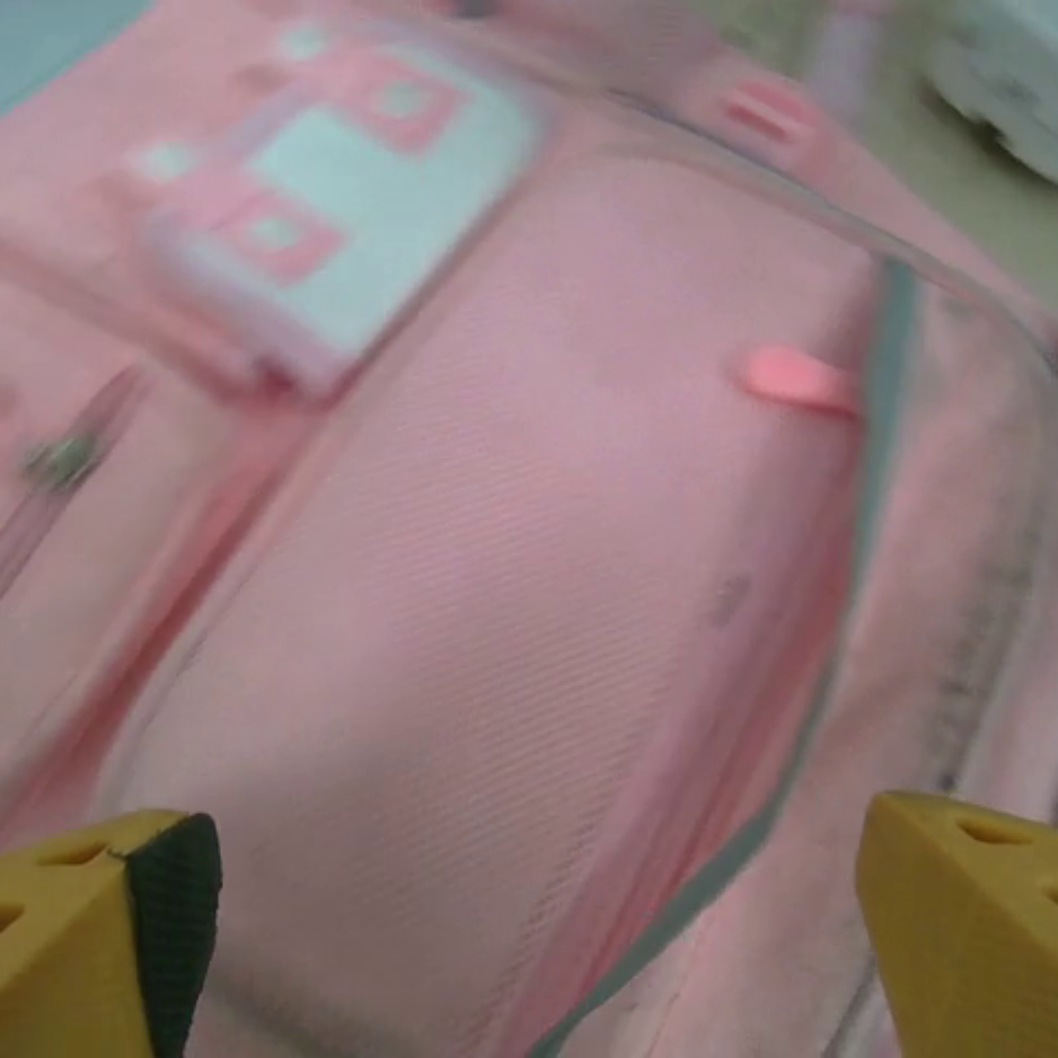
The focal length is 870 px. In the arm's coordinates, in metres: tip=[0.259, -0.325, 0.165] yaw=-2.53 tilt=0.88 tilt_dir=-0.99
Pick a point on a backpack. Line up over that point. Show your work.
Backpack: pixel (448, 452)
Spot straight below the gripper: (520, 877)
Gap right in the picture ≈ -0.016 m
Gap up in the picture ≈ 0.088 m
Picture right, in the arm's axes = (cos(yaw), sin(yaw)) = (cos(-2.53), sin(-2.53)) = (-0.819, -0.574)
Picture up, in the arm's axes = (-sin(yaw), cos(yaw)) = (0.574, -0.819)
Move = gap right × picture right + gap up × picture up = -0.016 × (-0.819, -0.574) + 0.088 × (0.574, -0.819) = (0.064, -0.063) m
Goal = tip + move = (0.259, -0.325) + (0.064, -0.063) = (0.323, -0.388) m
Distance to move = √(0.064² + (-0.063)²) = 0.090 m
Lined up to begin with (within 0.02 m)? 0.090 ≥ 0.02, so no
